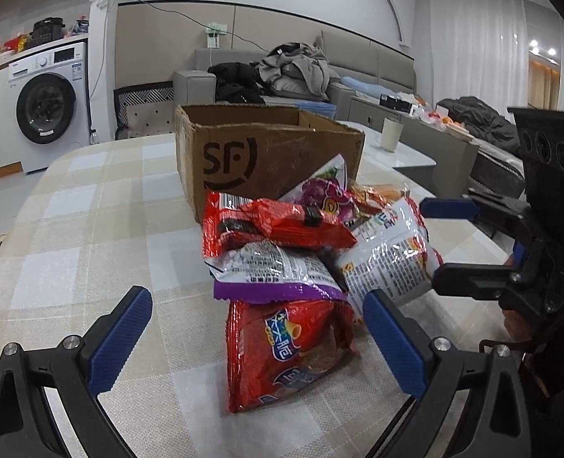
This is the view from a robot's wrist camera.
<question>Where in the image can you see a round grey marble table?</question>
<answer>Not in frame</answer>
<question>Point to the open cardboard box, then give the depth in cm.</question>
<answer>(265, 160), 29.2 cm</answer>
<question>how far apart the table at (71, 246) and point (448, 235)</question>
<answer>~60.5 cm</answer>
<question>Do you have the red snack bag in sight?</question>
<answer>Yes</answer>
